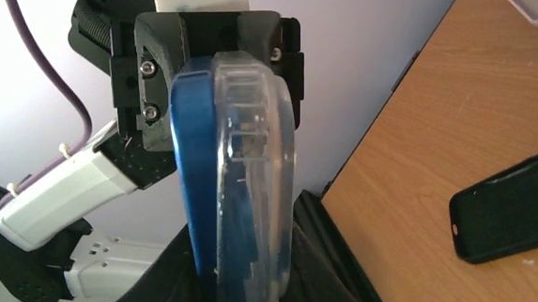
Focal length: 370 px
Which side would I find the phone located at [494, 214] on relative to my fingers, left or right? Tell me briefly. -> Confirmed: right.
Robot, how far forward along the gripper's pointing direction is the phone located at [494, 214] from your fingertips in m? Answer in a sentence. -> That'd be 0.188 meters.
